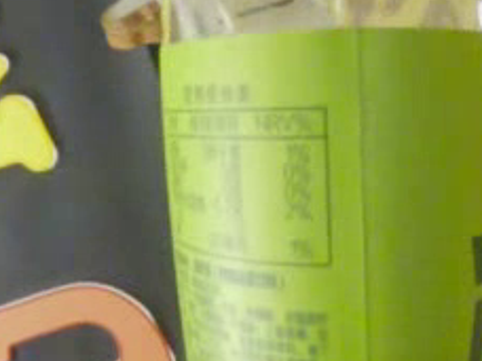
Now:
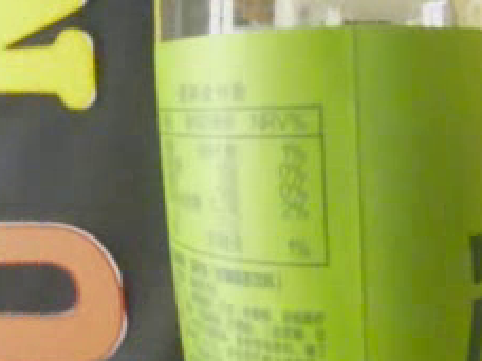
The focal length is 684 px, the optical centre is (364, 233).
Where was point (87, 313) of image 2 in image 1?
[133, 359]
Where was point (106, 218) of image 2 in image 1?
[115, 265]
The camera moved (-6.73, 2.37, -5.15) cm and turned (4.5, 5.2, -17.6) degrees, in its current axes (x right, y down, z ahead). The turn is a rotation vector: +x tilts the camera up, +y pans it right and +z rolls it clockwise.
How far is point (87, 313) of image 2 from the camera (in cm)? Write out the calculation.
Match in image 1: (133, 359)
Lens distortion: too large to triangulate
Estimated depth ≈ 97.5 cm
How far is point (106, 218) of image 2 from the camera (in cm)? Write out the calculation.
Match in image 1: (115, 265)
Lens distortion: too large to triangulate
Estimated depth ≈ 90.6 cm
